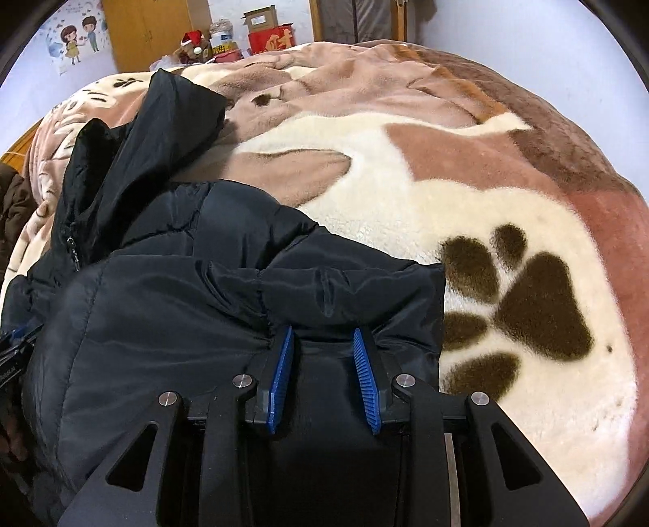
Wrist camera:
Which has more distance from the camera: pixel (320, 324) or pixel (398, 77)?

pixel (398, 77)

Which has more distance from the camera: pixel (349, 70) or pixel (431, 285)?

pixel (349, 70)

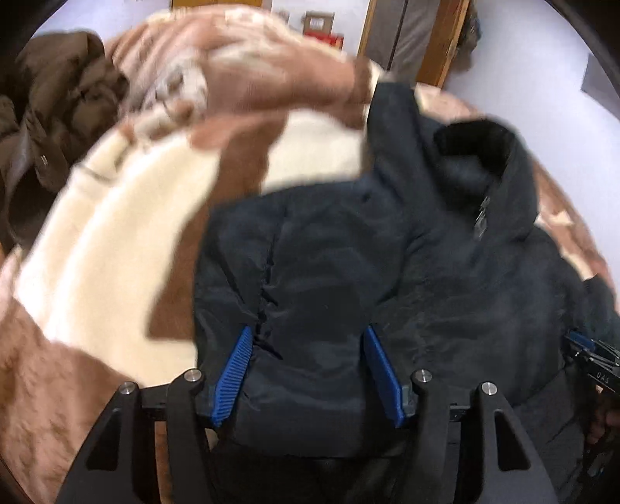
Which has more distance from the camera: pixel (433, 208) or pixel (210, 270)?

pixel (433, 208)

Which has more distance from the camera: pixel (458, 251) or pixel (440, 124)?

pixel (440, 124)

